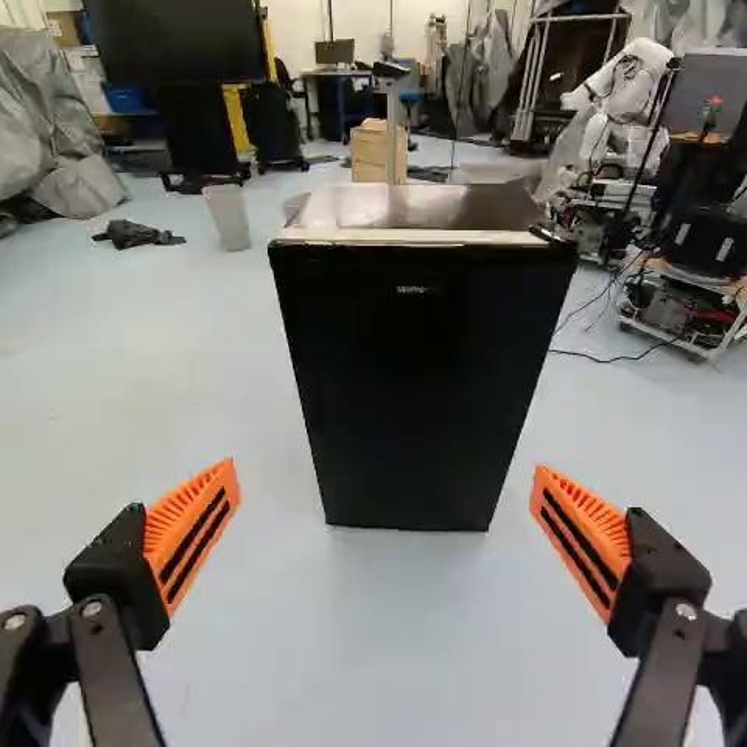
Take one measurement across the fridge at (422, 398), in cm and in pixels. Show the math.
Physical size ≈ 84.9 cm
Opposite edges: (421, 183), (424, 529)
Size in the image = √((424 - 421)² + (529 - 183)²) = 346 px
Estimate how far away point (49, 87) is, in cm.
281.8
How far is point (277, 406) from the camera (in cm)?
143.4
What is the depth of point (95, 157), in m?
3.566
